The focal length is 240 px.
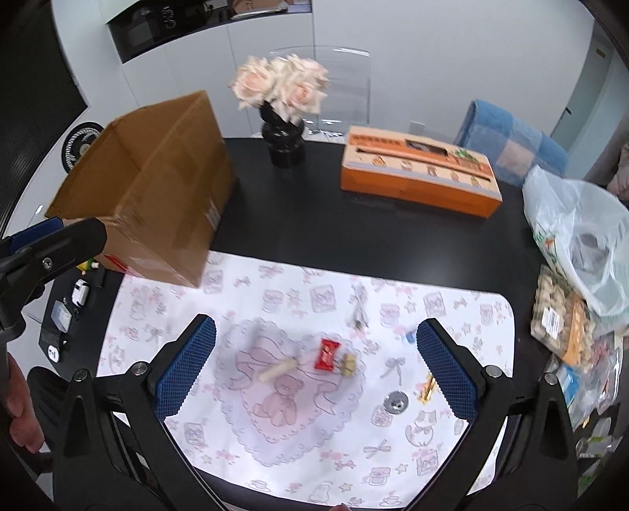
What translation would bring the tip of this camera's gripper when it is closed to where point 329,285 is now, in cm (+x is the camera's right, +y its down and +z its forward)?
(2.2, 2.4, 25.5)

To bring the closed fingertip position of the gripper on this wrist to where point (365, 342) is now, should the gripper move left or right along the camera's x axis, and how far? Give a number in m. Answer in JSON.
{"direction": "right", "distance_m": 0.074}

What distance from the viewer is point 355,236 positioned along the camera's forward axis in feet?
1.395

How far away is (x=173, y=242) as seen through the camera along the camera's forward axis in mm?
306

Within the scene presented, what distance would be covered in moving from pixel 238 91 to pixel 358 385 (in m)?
0.521

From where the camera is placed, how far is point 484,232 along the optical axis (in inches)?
16.46

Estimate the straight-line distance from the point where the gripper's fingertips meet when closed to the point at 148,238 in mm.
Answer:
250

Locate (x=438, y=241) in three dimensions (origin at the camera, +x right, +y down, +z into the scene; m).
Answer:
(0.232, -0.013, 0.413)

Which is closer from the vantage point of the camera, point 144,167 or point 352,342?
point 144,167

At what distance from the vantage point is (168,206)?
0.938ft

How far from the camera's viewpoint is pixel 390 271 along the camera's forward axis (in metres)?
0.391

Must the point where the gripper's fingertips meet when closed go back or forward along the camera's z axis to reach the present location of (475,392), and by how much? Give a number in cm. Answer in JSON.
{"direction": "back", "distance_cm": 7.3}

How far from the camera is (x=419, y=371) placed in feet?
1.016

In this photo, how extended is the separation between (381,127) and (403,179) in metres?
0.994

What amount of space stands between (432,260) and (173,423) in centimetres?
53.8

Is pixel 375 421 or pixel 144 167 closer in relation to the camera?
pixel 144 167

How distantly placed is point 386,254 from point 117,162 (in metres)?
0.631

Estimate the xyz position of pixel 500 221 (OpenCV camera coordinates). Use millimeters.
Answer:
(422, -61, 430)

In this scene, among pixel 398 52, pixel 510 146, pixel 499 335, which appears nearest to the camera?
pixel 499 335

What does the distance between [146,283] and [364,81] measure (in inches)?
41.27

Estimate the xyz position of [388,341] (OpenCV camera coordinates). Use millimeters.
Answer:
(111, 142, 336)

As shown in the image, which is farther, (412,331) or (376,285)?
(376,285)

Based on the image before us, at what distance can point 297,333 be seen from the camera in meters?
0.350

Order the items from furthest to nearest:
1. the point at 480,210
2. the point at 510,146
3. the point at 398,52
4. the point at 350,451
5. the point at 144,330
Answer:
the point at 398,52
the point at 510,146
the point at 480,210
the point at 144,330
the point at 350,451

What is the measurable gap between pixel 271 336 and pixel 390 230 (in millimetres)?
276

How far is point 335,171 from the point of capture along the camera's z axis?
19.86 inches

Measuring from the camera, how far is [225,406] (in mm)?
294
